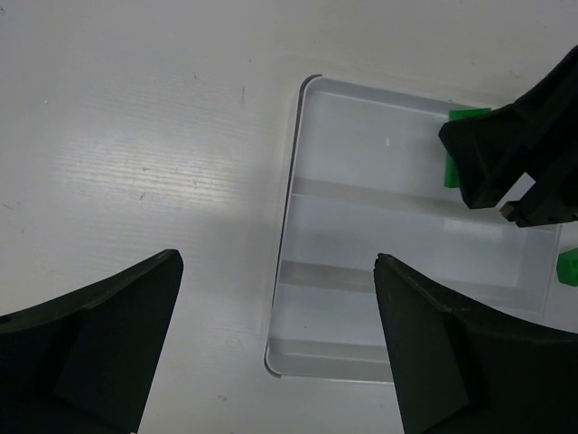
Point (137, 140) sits 32.2 cm from the camera.
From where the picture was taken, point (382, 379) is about 33.7 cm away.
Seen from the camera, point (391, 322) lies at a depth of 12.5 cm.
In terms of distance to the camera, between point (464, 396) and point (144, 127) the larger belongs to point (144, 127).
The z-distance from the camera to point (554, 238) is 34.0 cm.
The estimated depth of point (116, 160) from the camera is 32.1 cm.
